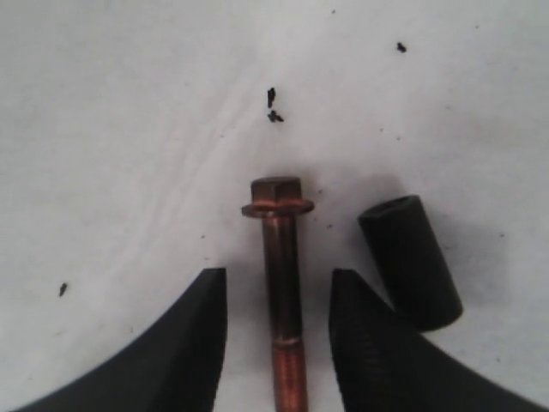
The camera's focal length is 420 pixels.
What distance separates the copper bolt from the camera in centimeters? Answer in JSON. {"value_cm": 11.5}
the black sleeve how wide
Use centimeters. Answer in JSON. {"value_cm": 1.8}
how long the black sleeve is in centimeters? Answer in JSON. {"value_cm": 3.6}
Next, the distance between the copper bolt at (281,282) and the black sleeve at (411,260). Use centimeters. Answer in JSON. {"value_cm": 3.5}
